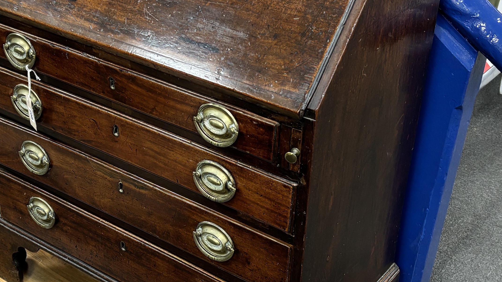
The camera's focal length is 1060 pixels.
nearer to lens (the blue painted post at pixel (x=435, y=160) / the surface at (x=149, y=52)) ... the surface at (x=149, y=52)
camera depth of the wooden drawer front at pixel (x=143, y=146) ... 2.38 m
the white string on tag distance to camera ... 2.54 m
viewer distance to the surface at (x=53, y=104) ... 2.52 m
